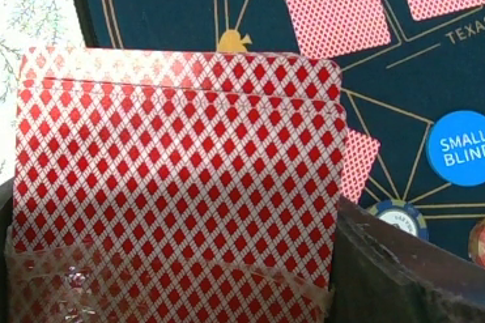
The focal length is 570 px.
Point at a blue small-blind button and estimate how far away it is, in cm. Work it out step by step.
Location: (467, 148)
Opposite edges: (466, 110), (466, 186)
Size in the image = 186 - 110 = 76 px
Actual size ~ 5.0 cm
Distance = focal length * actual size / size in the image = 570 * 5.0 / 76 = 37.5 cm
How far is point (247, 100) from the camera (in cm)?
10.9
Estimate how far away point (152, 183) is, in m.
0.109
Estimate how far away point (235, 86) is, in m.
0.111
